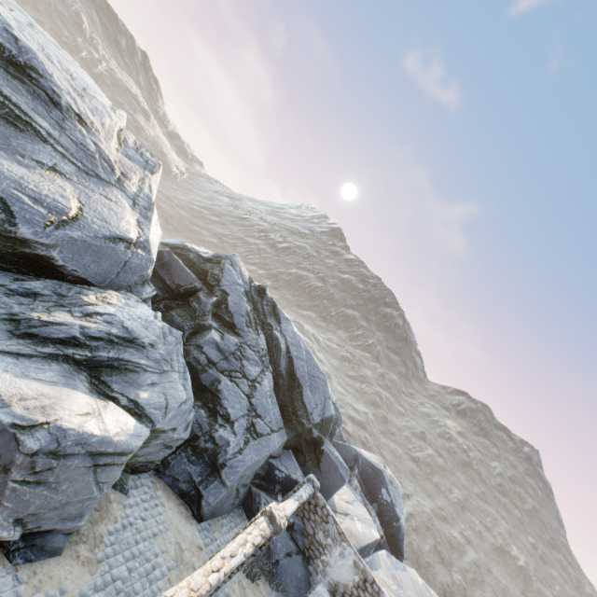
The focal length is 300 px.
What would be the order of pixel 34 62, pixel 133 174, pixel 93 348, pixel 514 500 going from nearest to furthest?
1. pixel 93 348
2. pixel 34 62
3. pixel 133 174
4. pixel 514 500

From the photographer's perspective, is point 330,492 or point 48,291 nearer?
point 48,291

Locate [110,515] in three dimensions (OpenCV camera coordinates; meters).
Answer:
(-5.06, 5.84, 8.03)

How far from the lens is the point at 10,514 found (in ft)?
18.1

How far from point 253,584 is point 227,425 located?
5.46m

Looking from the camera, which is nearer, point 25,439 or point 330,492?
point 25,439

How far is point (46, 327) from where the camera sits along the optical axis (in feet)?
24.7

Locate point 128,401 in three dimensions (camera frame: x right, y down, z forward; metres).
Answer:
(-4.58, 2.78, 8.04)

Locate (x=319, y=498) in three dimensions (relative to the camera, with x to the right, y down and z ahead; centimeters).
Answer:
(95, 908, 1354)

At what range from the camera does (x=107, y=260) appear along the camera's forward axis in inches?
391

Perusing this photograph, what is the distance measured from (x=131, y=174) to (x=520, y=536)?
92.3 metres

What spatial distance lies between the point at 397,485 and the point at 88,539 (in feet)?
72.0

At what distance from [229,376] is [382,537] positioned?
47.8ft

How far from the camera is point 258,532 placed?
7.55 m

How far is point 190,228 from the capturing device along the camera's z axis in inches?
3145

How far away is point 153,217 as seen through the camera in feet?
41.7

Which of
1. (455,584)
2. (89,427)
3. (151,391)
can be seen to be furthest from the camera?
(455,584)

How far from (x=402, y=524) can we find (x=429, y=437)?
55.3m

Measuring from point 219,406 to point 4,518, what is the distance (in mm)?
7180

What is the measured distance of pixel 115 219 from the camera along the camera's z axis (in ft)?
34.4

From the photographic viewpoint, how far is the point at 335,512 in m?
16.0

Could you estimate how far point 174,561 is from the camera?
870 cm
